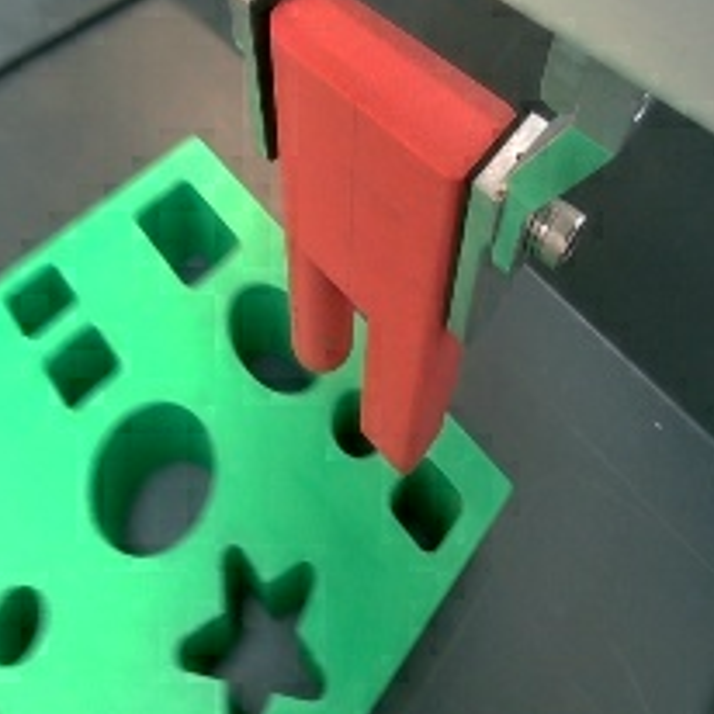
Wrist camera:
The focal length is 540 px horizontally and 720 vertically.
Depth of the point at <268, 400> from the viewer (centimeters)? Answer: About 24.8 centimeters
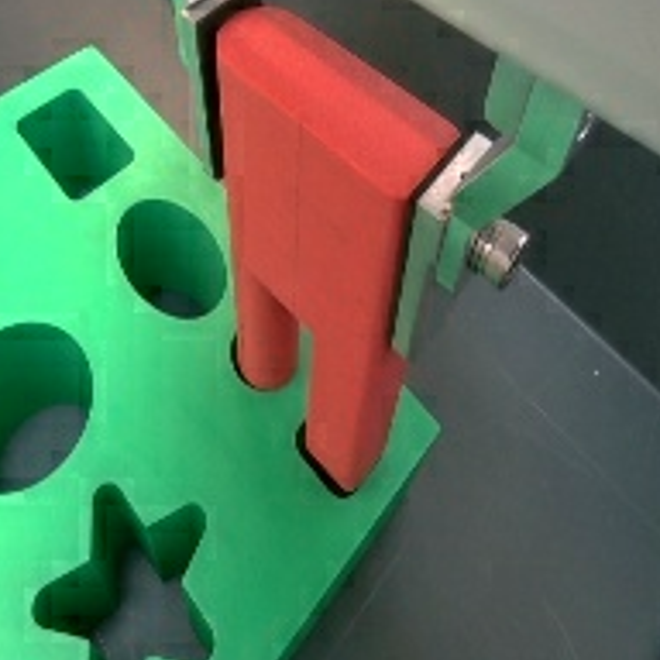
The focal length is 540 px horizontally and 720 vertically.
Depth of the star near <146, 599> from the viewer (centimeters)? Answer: About 20.3 centimeters
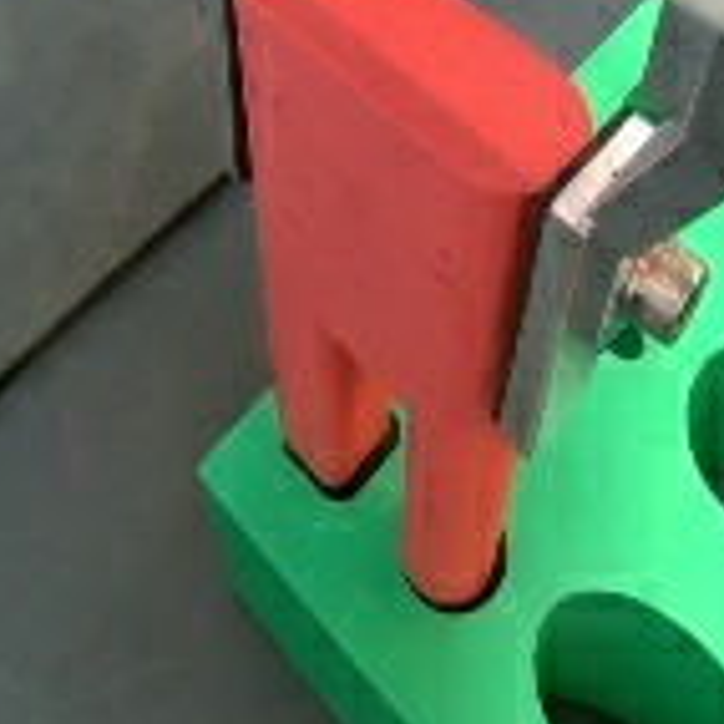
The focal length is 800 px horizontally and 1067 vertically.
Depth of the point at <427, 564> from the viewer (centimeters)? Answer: About 17.8 centimeters
